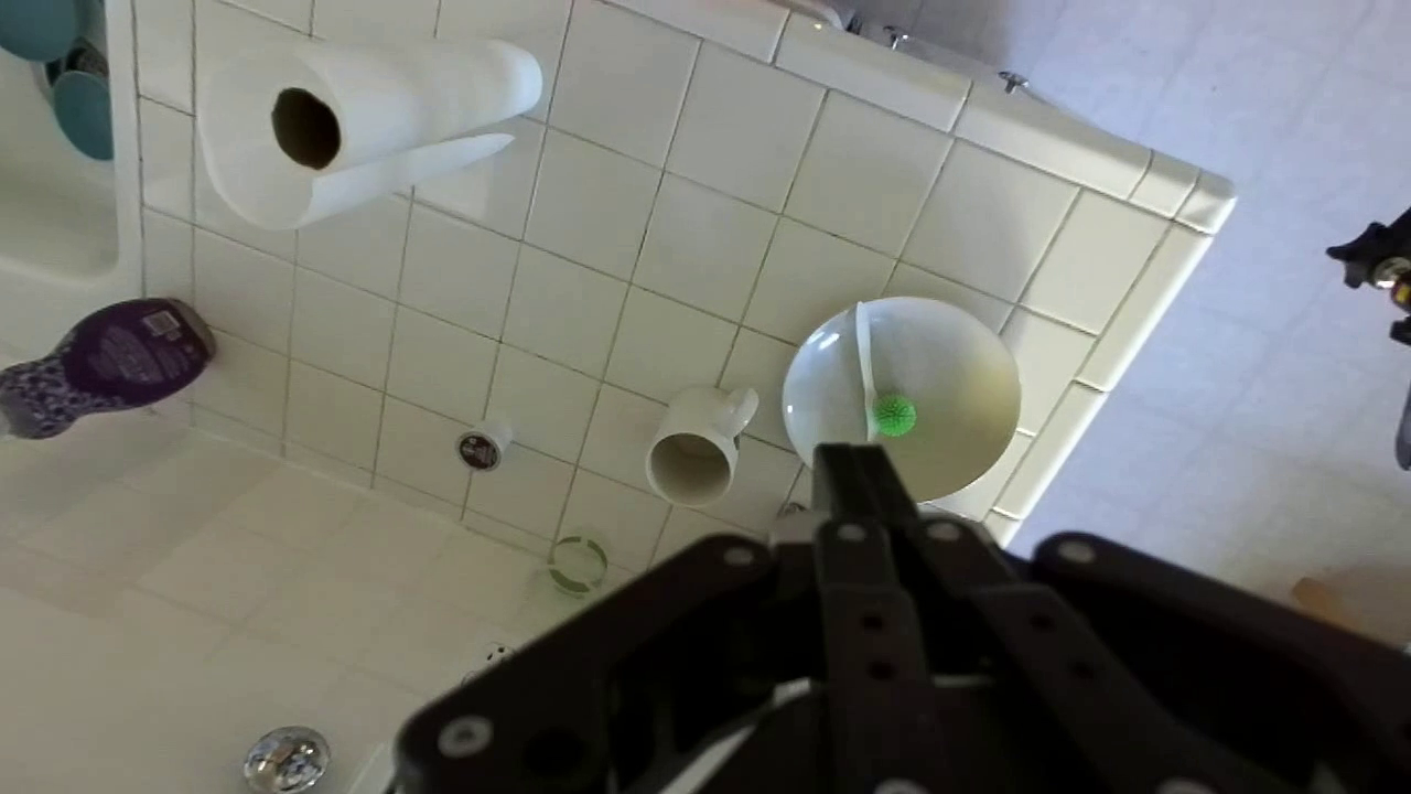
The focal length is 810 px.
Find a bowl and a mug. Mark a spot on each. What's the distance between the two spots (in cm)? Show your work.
Bowl: at (952, 407), depth ≈ 75.7 cm
Mug: at (695, 459), depth ≈ 77.7 cm
Offset across the image ≈ 24.7 cm
Depth offset = 77.7 − 75.7 = 2.0 cm
Distance = √(offset across the image² + depth offset²) = √(24.7² + 2.0²) = 24.8 cm
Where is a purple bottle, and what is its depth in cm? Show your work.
Location: (131, 352)
Edges: (86, 316), (118, 411)
Apparent size = √((118 − 86)² + (411 − 316)²) = 100 px
Real size ≈ 9.8 cm
Depth = focal length × real size / apparent size = 810 × 9.8 / 100 = 79.4 cm
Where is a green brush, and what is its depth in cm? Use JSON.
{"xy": [894, 417], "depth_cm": 75.7}
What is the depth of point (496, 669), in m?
0.097
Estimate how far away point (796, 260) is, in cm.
73.3
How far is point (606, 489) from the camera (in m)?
0.887
